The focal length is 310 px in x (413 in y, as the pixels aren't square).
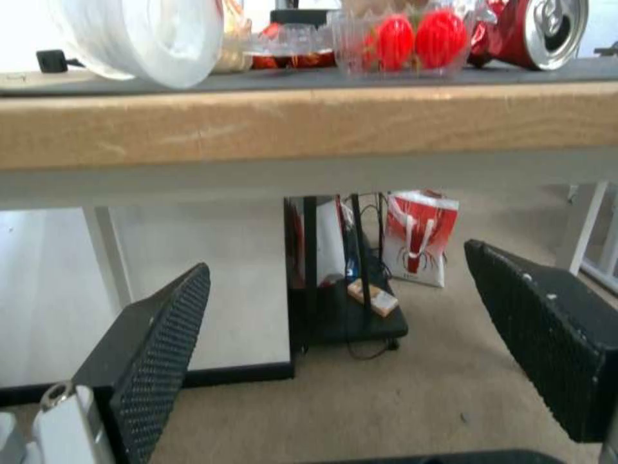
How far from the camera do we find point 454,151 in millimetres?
155

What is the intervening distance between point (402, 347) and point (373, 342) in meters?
0.099

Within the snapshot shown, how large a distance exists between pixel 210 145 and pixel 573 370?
141 mm

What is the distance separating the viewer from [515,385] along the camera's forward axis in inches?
38.39

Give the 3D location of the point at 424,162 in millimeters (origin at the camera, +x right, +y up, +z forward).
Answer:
(61, 30, 166)

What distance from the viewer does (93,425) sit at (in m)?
0.066

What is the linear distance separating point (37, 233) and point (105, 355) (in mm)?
973

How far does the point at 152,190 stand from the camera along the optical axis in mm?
164

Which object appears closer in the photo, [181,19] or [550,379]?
[550,379]

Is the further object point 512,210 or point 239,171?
point 512,210

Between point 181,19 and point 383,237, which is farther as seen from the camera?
point 383,237

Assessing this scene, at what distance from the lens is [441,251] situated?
1.335 meters

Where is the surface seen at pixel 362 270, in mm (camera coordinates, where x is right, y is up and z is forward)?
(182, -84, 1070)

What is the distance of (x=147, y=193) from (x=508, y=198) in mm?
2588

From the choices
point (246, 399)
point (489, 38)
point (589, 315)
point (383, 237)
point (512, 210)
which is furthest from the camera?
point (512, 210)

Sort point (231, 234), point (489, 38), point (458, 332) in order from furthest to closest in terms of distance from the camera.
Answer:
point (458, 332)
point (231, 234)
point (489, 38)

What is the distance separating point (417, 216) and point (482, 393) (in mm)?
570

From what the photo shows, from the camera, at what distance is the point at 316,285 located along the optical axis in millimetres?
1065

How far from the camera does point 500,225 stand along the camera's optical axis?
1.886 metres

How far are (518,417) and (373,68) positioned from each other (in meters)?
0.999

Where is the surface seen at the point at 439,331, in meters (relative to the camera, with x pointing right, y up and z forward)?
(0.489, -0.263, 1.175)

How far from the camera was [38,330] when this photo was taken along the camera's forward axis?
2.896 feet

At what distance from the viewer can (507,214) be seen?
6.643 ft
